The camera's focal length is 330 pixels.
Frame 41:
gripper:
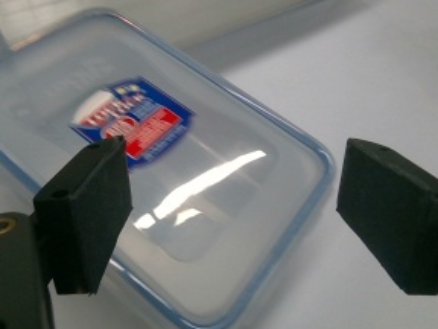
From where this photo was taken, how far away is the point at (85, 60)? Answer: approx. 18.8 cm
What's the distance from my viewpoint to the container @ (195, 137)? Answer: approx. 17.2 cm
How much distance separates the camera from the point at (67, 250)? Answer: approx. 7.3 cm
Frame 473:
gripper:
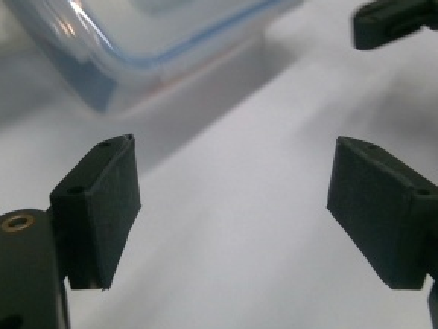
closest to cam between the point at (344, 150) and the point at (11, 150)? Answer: the point at (344, 150)
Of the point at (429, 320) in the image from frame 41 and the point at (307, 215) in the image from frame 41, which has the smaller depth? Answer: the point at (307, 215) in the image from frame 41
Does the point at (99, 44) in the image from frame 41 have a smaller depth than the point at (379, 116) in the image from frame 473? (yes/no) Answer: yes
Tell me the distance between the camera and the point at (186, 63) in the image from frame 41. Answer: approx. 20.2 cm
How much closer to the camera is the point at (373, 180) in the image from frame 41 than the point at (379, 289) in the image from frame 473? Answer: 10.0 cm
